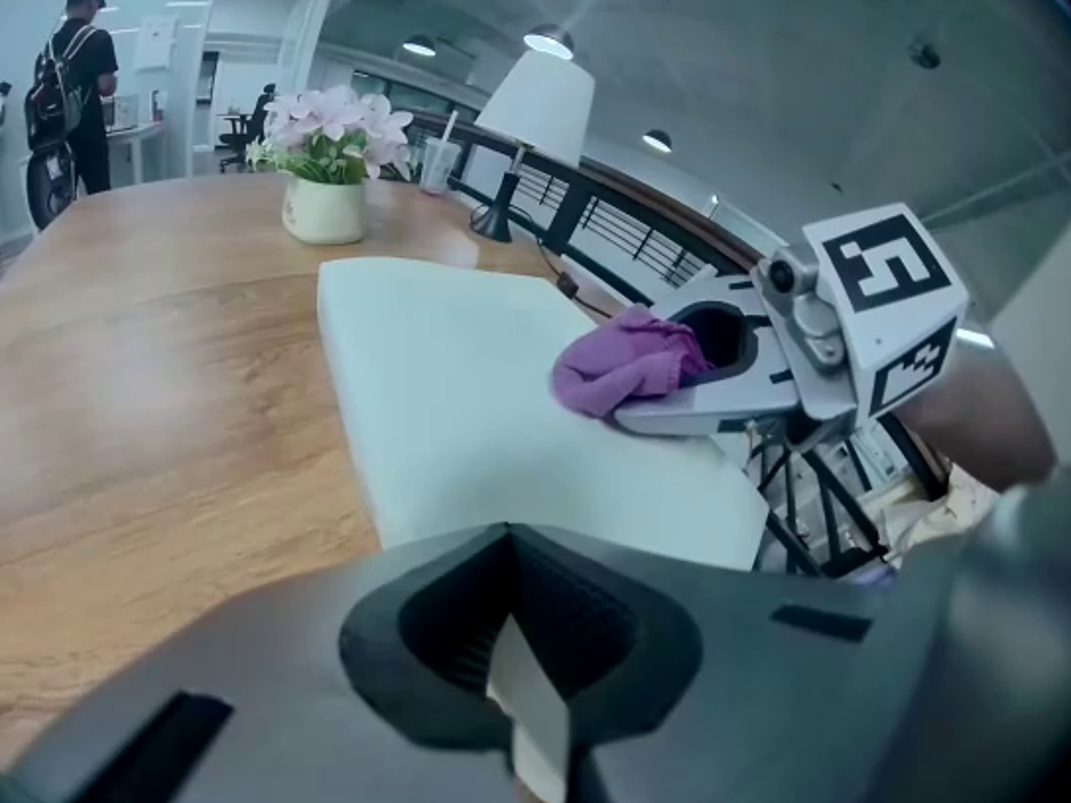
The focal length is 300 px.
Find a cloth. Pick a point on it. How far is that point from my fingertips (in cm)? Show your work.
Where the fingertips would meet: pixel (527, 511), depth ~ 11.0 cm
Cloth: pixel (632, 357), depth ~ 15.6 cm
Ahead = object depth - fingertip depth = 15.6 - 11.0 = 4.6 cm
Right of the fingertips ~ 6.1 cm
Down from the fingertips ~ -6.3 cm
Distance = sqrt(ahead**2 + right**2 + down**2) = sqrt(4.6**2 + 6.1**2 + (-6.3)**2) = 9.9 cm
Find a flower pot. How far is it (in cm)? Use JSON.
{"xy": [321, 213], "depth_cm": 30.5}
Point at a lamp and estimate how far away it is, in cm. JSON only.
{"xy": [540, 107], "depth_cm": 40.8}
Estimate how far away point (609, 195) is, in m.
0.631
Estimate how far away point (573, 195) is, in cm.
69.7
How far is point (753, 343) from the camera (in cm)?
13.6
